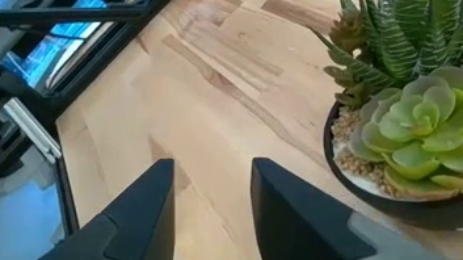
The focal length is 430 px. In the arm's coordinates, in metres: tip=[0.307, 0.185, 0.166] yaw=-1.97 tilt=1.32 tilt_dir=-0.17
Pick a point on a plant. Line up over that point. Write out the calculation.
Plant: pixel (433, 130)
Spot straight below the gripper: below the image
Offset right in the image ≈ 0.046 m
Offset up in the image ≈ 0.065 m
Image right, in the arm's axes = (cos(yaw), sin(yaw)) = (cos(-1.97), sin(-1.97)) = (-0.389, -0.921)
Image up, in the arm's axes = (-sin(yaw), cos(yaw)) = (0.921, -0.389)
Move = offset right × image right + offset up × image up = 0.046 × (-0.389, -0.921) + 0.065 × (0.921, -0.389) = (0.042, -0.068) m
Target = tip + move = (0.307, 0.185) + (0.042, -0.068) = (0.349, 0.117) m
Length of the move = √(0.042² + (-0.068)²) = 0.080 m
Lined up to begin with (within 0.02 m)? 0.080 ≥ 0.02, so no
